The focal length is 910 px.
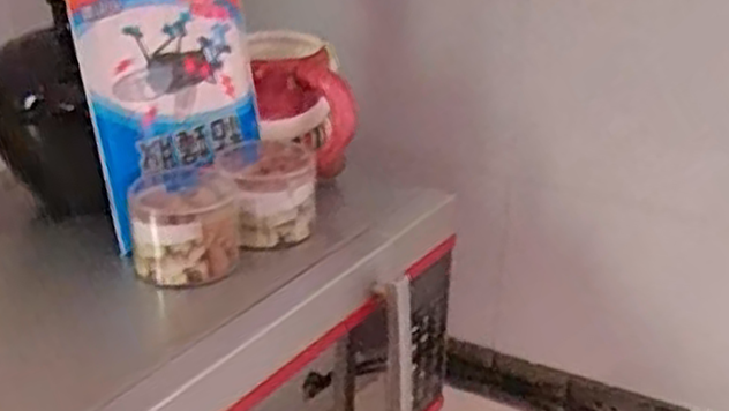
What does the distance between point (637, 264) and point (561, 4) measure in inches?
11.04

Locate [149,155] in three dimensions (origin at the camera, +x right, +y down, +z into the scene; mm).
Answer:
(-158, -37, 664)

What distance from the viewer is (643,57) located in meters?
0.897

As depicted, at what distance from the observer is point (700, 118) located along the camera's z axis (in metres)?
0.897

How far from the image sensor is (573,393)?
97.9 cm

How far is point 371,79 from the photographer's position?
100.1cm

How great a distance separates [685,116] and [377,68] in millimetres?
325

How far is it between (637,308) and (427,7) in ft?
1.274

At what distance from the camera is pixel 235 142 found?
716 mm

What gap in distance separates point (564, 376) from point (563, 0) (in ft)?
1.302

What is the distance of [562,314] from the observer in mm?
974

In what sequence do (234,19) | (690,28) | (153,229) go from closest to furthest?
(153,229), (234,19), (690,28)

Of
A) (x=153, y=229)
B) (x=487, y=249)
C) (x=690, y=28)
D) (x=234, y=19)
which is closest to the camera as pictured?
(x=153, y=229)

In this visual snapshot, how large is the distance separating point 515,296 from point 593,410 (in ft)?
0.483

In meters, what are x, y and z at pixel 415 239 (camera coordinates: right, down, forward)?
(0.042, 0.028, 0.736)

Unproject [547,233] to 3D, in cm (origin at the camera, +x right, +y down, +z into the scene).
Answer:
(19.4, 3.0, 96.1)

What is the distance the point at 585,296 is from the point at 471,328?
128 millimetres

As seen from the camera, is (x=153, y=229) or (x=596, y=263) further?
(x=596, y=263)

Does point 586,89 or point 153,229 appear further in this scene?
point 586,89

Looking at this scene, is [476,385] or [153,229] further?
[476,385]

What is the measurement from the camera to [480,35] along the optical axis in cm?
95.2

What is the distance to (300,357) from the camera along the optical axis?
0.624 metres

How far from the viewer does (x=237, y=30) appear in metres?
0.710
